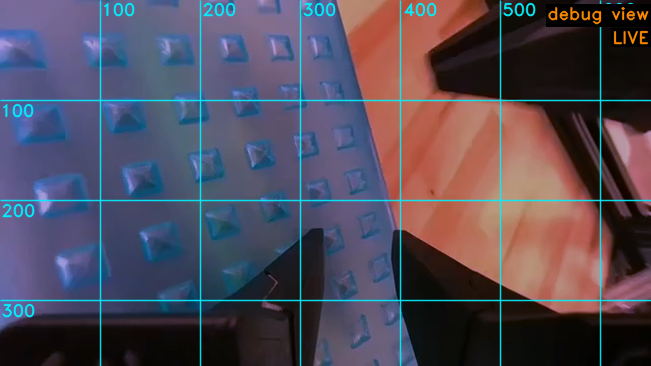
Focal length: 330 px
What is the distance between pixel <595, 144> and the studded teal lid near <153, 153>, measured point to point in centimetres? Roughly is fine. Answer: 45 centimetres.
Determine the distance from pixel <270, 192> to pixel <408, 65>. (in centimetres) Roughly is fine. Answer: 18 centimetres.
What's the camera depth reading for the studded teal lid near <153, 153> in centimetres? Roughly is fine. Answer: 9 centimetres.
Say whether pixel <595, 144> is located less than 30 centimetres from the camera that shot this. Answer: No.
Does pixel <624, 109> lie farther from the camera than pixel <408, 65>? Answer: No.
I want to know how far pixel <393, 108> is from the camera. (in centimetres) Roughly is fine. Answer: 22 centimetres.
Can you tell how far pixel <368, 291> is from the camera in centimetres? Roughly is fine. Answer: 13 centimetres.
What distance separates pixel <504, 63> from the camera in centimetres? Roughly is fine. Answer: 13 centimetres.
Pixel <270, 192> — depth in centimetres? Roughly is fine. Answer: 11 centimetres.
